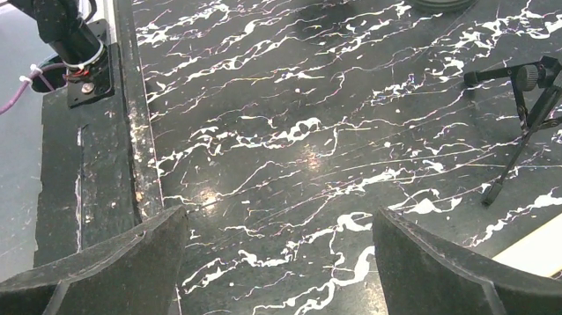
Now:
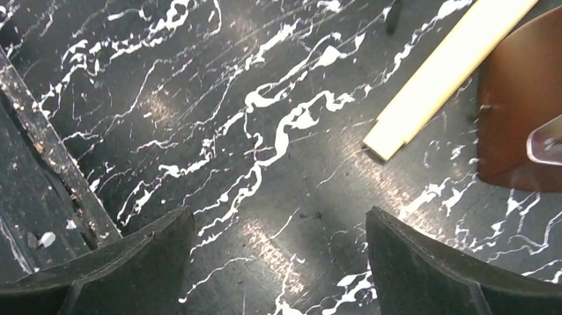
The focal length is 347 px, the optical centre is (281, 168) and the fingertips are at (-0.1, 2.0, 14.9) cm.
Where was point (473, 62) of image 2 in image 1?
out of view
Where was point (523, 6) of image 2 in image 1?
out of view
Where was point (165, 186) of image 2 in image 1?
[238, 270]
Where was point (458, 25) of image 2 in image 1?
[557, 218]
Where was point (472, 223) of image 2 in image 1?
out of view
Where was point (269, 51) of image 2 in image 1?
[371, 185]
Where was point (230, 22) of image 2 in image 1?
[342, 151]
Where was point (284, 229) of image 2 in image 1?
out of view
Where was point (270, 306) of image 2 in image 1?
out of view
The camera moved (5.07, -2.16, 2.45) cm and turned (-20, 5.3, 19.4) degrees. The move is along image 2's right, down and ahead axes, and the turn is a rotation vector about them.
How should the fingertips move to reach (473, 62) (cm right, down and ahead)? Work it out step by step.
In image 1: out of view, so can't triangulate
Estimated depth: about 25.2 cm
Right of the camera: about 14.1 cm
Down from the camera: about -7.8 cm
From the fingertips = (right, down, depth) - fingertips = (14.1, -7.8, 25.2) - (-0.1, 2.0, 14.9) = (14.2, -9.8, 10.3) cm
If I closed now, would that point be between the fingertips? no
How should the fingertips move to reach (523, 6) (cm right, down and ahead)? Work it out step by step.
In image 1: out of view, so can't triangulate
Estimated depth: about 24.6 cm
Right of the camera: about 17.5 cm
Down from the camera: about -11.7 cm
From the fingertips = (right, down, depth) - fingertips = (17.5, -11.7, 24.6) - (-0.1, 2.0, 14.9) = (17.6, -13.7, 9.7) cm
If I closed now, would that point be between the fingertips? no
